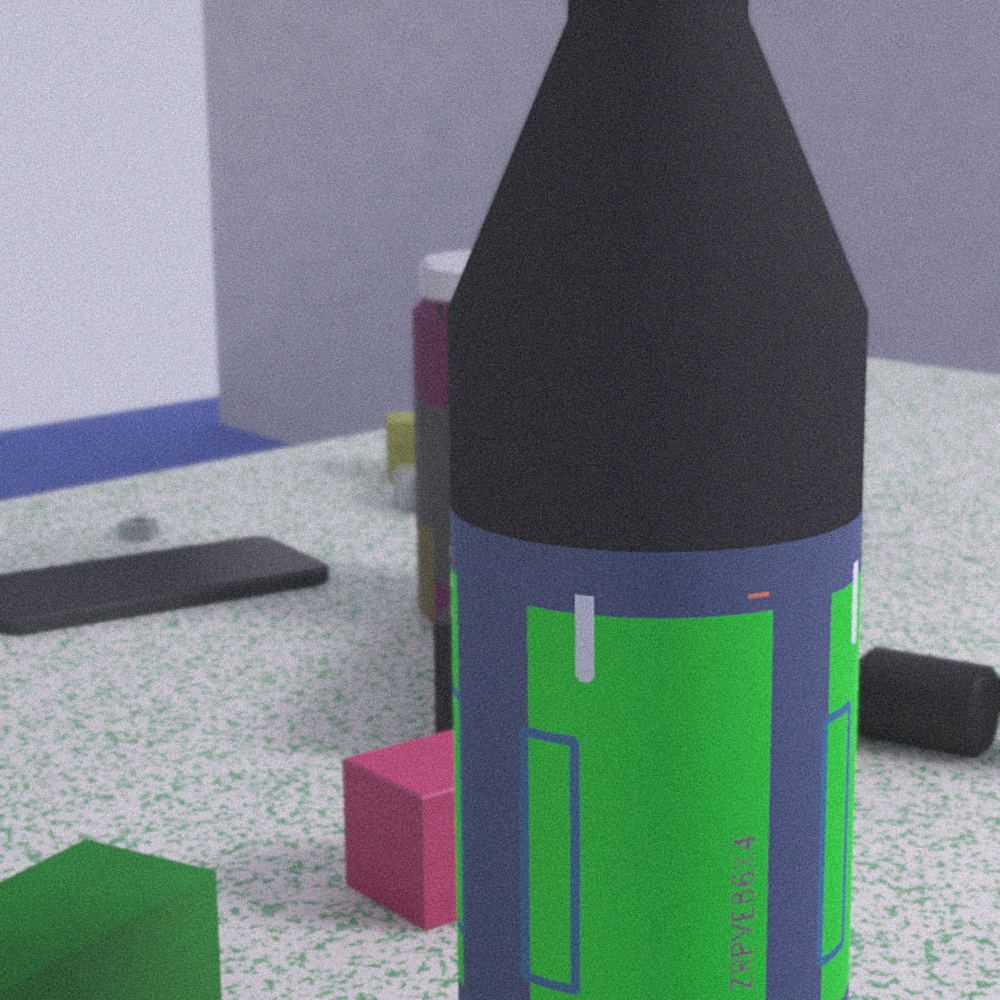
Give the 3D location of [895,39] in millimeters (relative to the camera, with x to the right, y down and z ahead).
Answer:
(710, -827, 3696)

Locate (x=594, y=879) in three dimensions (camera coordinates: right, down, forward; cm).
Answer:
(1.7, 6.6, 36.0)

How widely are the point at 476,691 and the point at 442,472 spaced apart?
1.404ft

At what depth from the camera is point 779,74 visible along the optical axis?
3940mm

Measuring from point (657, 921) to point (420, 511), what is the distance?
464mm

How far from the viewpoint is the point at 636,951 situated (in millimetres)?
362

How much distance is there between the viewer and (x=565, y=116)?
35.1cm

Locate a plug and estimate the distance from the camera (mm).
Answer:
[928,701], 670 mm

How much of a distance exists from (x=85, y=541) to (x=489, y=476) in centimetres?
64.3

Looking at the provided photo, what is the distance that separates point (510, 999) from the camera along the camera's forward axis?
0.376 m

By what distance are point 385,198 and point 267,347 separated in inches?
29.39

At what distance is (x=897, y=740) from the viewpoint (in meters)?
0.682

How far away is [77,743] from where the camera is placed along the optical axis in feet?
2.289

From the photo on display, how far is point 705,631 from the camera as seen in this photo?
348 millimetres

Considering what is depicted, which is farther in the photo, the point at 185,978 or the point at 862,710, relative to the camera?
the point at 862,710

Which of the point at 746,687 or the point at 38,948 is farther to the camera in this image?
the point at 38,948

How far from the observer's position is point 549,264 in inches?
13.60

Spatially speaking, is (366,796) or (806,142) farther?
(806,142)
